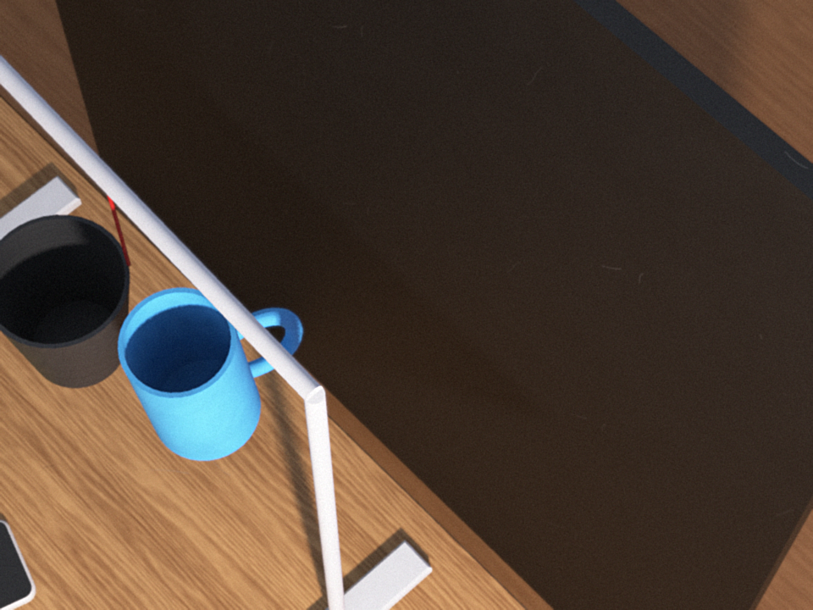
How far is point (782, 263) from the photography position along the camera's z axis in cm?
130.5

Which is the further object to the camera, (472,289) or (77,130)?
(77,130)

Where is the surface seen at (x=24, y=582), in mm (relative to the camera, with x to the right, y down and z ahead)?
(-285, 207, 1467)

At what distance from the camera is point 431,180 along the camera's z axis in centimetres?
168.6

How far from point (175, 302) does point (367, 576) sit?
0.425 meters

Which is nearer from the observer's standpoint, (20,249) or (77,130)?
(20,249)

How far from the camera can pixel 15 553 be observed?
1476mm

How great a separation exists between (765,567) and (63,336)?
702mm

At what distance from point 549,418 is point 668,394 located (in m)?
0.277

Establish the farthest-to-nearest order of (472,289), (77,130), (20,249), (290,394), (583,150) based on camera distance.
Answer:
(77,130) > (472,289) > (290,394) > (583,150) > (20,249)

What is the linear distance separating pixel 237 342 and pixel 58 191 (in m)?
0.563

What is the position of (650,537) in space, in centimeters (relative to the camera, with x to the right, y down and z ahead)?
(23.3, 22.1, 187.1)

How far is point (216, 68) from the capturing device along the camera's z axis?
1.923 metres

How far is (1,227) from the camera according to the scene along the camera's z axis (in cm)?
158.9

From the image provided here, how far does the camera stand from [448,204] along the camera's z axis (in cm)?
169.4

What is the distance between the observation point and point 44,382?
5.068 ft

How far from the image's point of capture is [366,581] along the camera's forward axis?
4.801 feet

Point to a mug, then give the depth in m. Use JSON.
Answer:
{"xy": [186, 358], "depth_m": 1.180}
